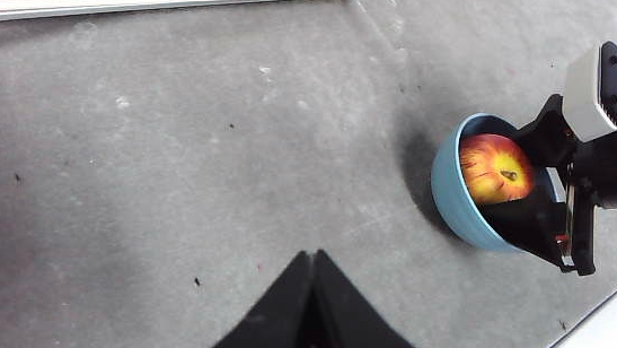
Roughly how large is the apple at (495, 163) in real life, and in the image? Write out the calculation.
Real size ≈ 5.9 cm
Endpoints: (490, 133), (503, 202)
Size in pixels = √((503 - 490)² + (202 - 133)²) = 70 px
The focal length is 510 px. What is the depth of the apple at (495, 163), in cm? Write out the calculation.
Depth = focal length · real size / size in pixels = 510 · 5.9 / 70 = 43.0 cm
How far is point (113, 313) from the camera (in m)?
0.297
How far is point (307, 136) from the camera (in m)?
0.427
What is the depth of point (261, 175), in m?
0.388
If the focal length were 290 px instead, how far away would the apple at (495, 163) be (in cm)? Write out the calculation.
Depth = focal length · real size / size in pixels = 290 · 5.9 / 70 = 24.4 cm
